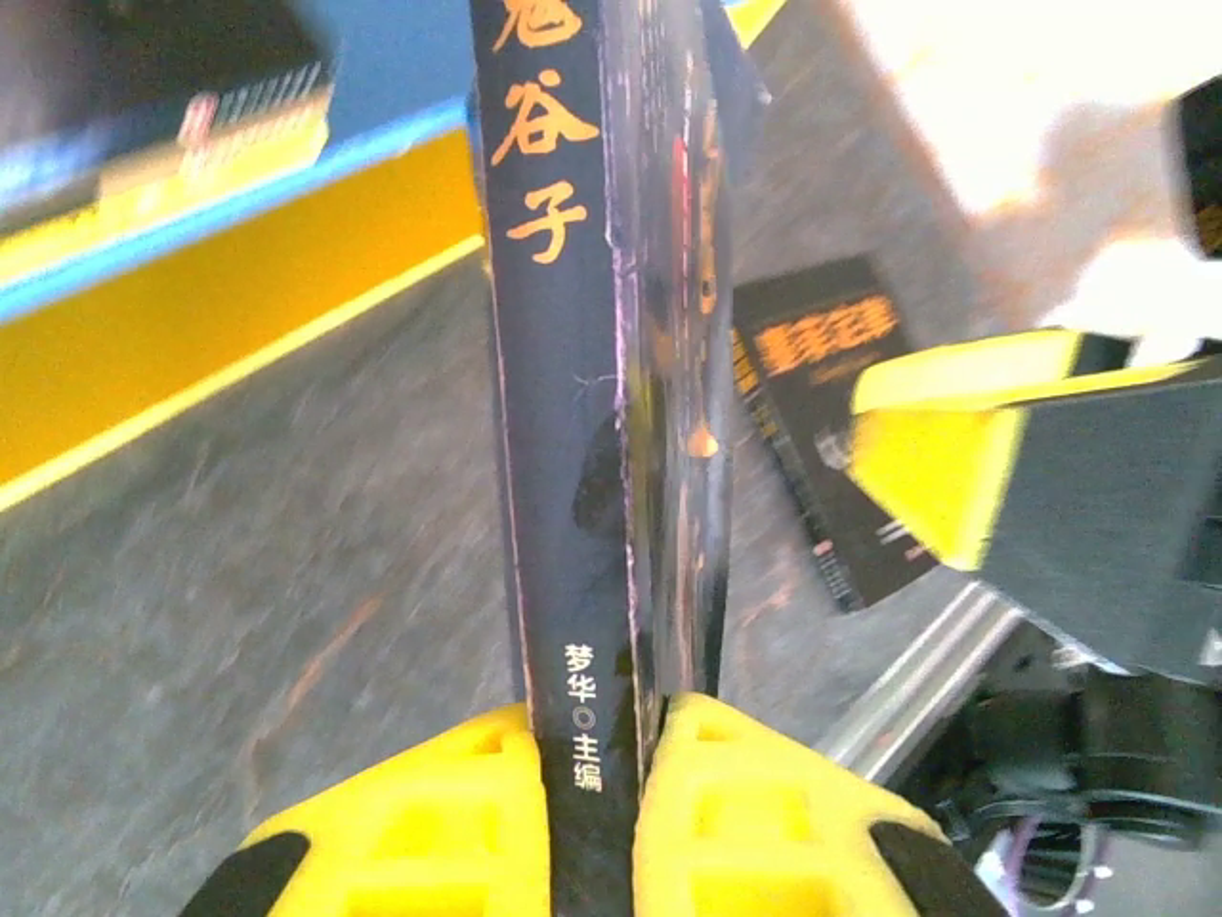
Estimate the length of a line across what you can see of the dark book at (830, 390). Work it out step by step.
Physical size: about 21.1 cm
Endpoints: (796, 271), (890, 592)
Apparent size = sqrt((890 - 796)^2 + (592 - 271)^2) = 334 px
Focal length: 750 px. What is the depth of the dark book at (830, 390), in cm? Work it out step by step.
Distance from the camera = focal length * physical size / apparent size = 750 * 21.1 / 334 = 47.4 cm
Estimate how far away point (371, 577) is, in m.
0.334
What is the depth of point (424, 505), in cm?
35.4
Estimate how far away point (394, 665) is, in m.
0.328
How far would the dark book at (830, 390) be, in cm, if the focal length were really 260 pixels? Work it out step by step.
Distance from the camera = focal length * physical size / apparent size = 260 * 21.1 / 334 = 16.4 cm
